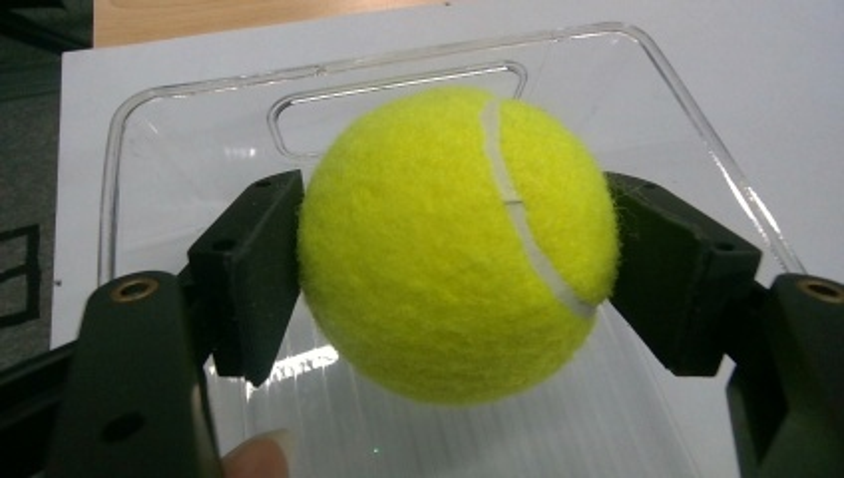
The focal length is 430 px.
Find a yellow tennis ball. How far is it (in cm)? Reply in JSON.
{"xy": [458, 238], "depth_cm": 6.2}
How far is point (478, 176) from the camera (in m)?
0.062
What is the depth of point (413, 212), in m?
0.063
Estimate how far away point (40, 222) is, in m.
0.846
